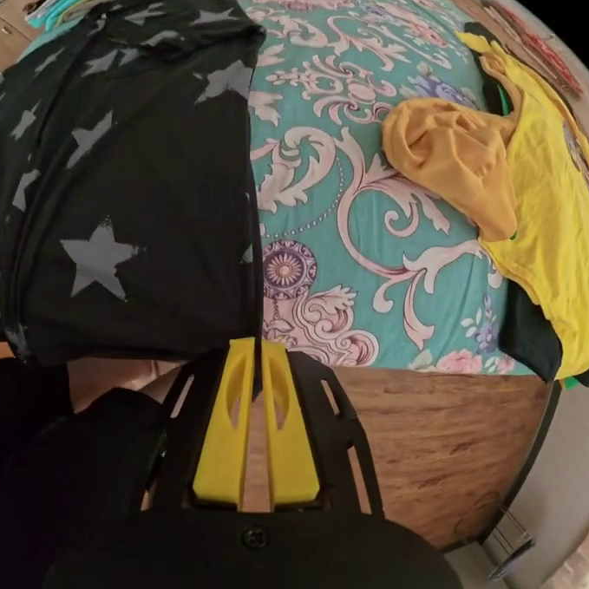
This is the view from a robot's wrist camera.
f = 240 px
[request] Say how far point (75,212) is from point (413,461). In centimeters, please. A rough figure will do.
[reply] 138
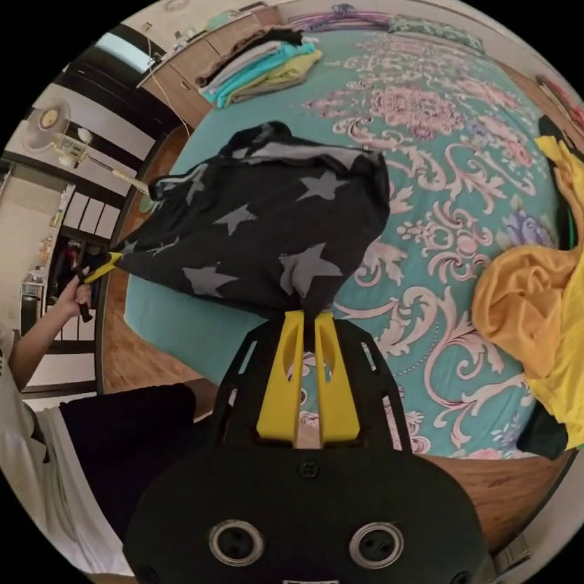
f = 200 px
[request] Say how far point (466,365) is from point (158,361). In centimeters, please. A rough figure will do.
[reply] 175
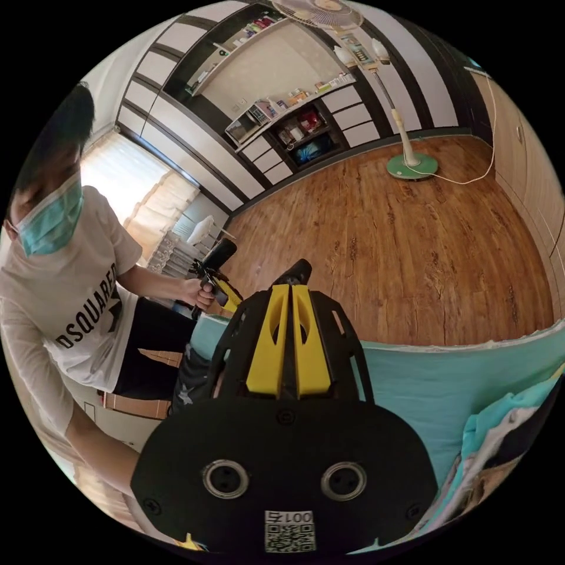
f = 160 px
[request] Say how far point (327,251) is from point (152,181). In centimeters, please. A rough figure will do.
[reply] 296
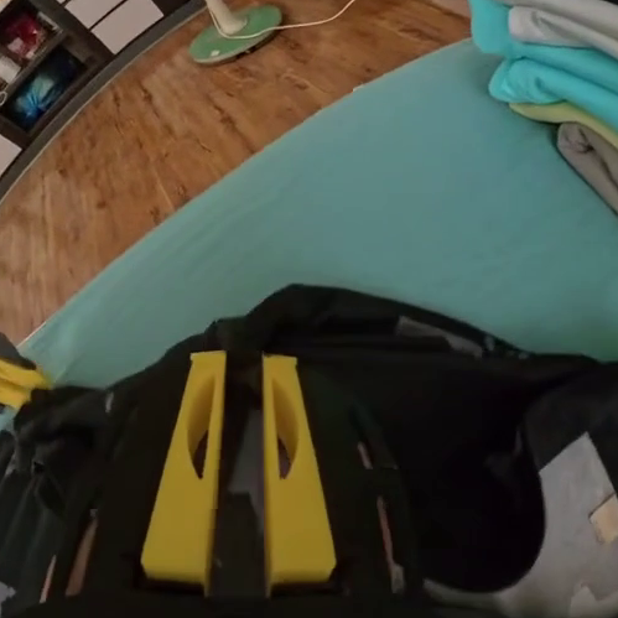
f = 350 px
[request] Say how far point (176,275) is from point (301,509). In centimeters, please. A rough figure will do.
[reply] 24
